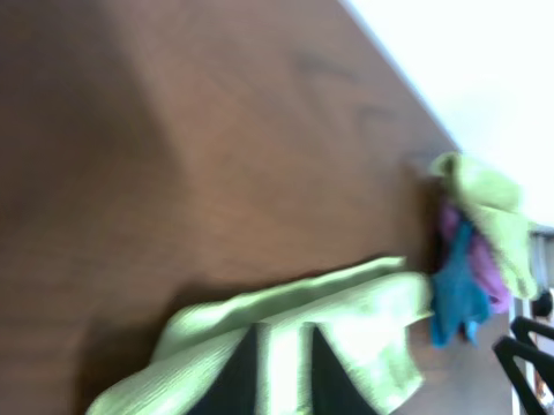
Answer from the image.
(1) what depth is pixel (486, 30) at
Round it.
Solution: Somewhere near 16in.
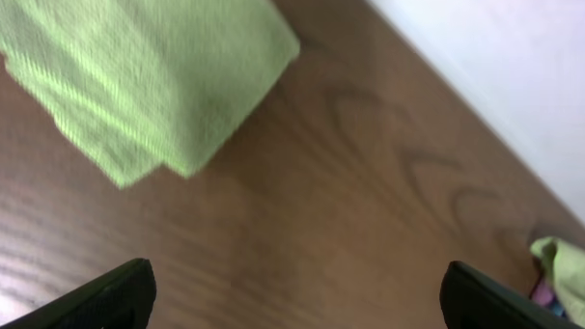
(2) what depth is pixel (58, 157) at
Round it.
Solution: Somewhere near 8in.
